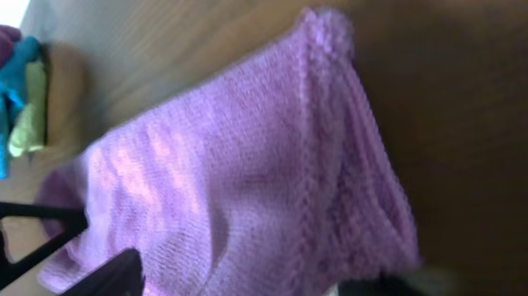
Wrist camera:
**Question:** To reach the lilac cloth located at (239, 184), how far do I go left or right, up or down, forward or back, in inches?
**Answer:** 0.1 inches right, 0.5 inches up and 1.4 inches forward.

